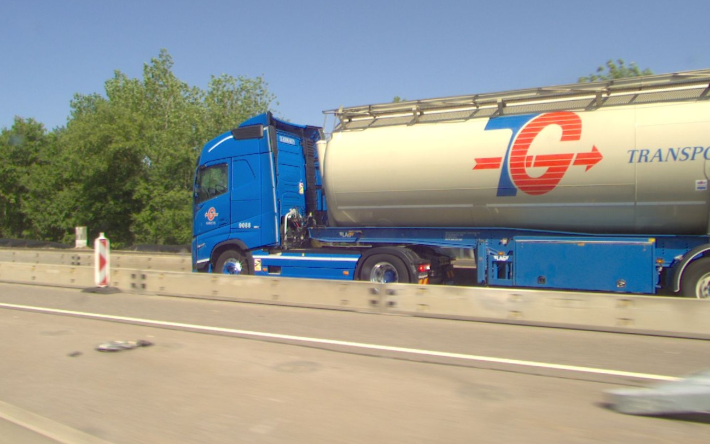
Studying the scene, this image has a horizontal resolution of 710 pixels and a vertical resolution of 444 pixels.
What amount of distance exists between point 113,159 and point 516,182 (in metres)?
31.1

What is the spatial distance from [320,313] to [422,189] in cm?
294

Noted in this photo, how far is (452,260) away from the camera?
10717mm

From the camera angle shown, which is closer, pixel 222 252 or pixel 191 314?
pixel 191 314

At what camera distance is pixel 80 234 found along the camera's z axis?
1301 inches

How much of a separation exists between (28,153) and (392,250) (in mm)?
36078

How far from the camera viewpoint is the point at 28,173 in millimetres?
38072

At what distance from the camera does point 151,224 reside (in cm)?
3403

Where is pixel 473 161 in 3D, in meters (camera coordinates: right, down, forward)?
(2.14, -1.05, 9.66)

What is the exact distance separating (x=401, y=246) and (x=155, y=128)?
27787mm

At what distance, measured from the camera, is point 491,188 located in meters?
9.60

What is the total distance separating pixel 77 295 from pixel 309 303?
541 cm

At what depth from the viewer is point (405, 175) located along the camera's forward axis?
1026cm

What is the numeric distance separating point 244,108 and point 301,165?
71.5 feet

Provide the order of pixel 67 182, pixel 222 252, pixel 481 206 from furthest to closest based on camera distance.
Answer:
pixel 67 182 > pixel 222 252 > pixel 481 206

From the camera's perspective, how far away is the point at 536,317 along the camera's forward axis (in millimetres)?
8098

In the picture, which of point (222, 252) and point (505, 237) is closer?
point (505, 237)

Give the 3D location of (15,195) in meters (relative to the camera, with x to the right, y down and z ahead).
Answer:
(-23.49, -1.77, 36.88)

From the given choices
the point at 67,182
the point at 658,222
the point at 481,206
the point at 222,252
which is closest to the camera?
the point at 658,222

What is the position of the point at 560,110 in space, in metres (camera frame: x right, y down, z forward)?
(3.58, -1.86, 9.37)

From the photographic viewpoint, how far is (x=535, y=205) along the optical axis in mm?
9376

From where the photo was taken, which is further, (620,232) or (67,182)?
(67,182)

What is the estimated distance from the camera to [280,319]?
867 cm
